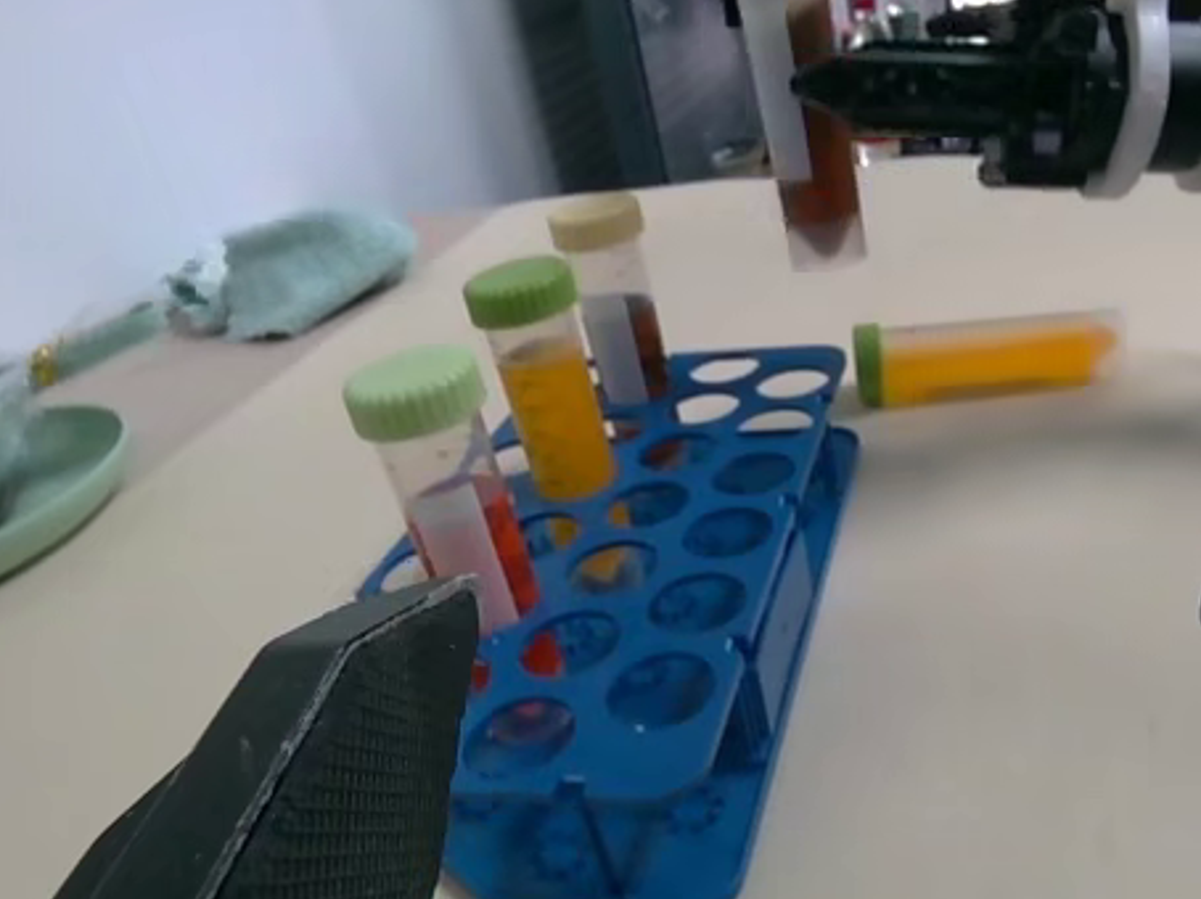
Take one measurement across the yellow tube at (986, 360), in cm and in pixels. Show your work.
Actual size ~ 3.3 cm
Opposite edges: (985, 320), (988, 394)
Size in the image = sqrt((988 - 985)**2 + (394 - 320)**2) = 74 px
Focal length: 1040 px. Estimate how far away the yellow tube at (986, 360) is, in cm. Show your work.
Depth = focal length * actual size / size in the image = 1040 * 3.3 / 74 = 46.4 cm
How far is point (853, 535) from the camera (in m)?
0.38
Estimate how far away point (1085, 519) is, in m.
0.36
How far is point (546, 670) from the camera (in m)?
0.28
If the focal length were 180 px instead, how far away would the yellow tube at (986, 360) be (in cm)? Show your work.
Depth = focal length * actual size / size in the image = 180 * 3.3 / 74 = 8.0 cm
